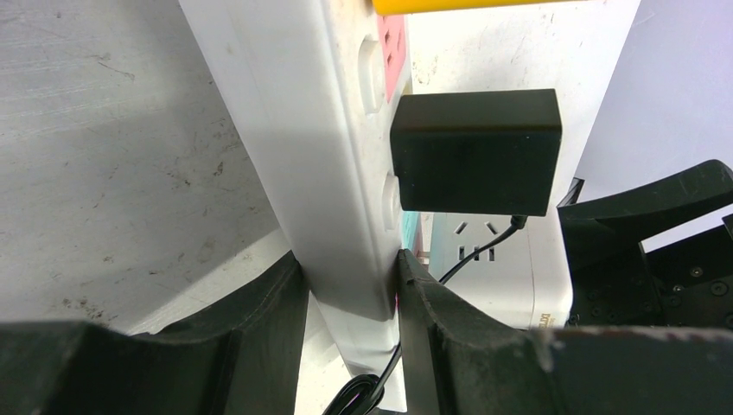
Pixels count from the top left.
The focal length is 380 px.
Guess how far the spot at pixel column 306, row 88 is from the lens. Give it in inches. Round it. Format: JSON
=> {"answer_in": 3}
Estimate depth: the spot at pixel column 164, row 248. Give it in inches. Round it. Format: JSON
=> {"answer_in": 5}
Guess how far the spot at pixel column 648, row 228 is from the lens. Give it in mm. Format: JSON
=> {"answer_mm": 189}
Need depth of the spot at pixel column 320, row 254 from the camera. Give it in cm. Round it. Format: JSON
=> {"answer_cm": 12}
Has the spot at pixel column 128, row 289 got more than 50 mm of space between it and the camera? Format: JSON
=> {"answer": true}
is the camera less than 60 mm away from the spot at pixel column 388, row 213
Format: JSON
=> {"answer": false}
